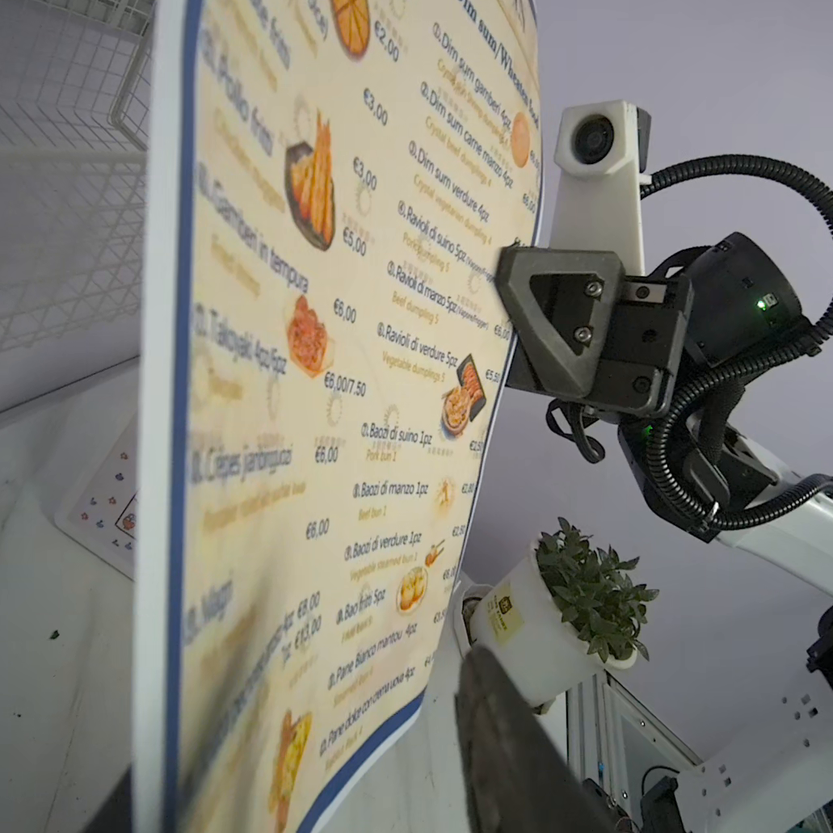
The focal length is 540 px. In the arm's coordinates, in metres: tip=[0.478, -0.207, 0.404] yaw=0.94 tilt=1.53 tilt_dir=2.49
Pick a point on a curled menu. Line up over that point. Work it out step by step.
Curled menu: pixel (346, 171)
Where the gripper would land: (276, 756)
Gap right in the image ≈ -0.039 m, after correcting for the viewing angle (in raw pixels, the point is right of the landing spot)
Gap up in the image ≈ 0.069 m
Image right, in the arm's axes = (cos(yaw), sin(yaw)) = (cos(0.94), sin(0.94)) = (0.590, 0.808)
Image up, in the arm's axes = (-sin(yaw), cos(yaw)) = (-0.808, 0.590)
Move = gap right * image right + gap up * image up = -0.039 * (0.590, 0.808) + 0.069 * (-0.808, 0.590) = (-0.079, 0.009) m
Target = tip + move = (0.478, -0.207) + (-0.079, 0.009) = (0.399, -0.198) m
Length of the move = sqrt((-0.079)^2 + 0.009^2) = 0.080 m
Lined up before moving (within 0.02 m)? 0.080 >= 0.02, so no
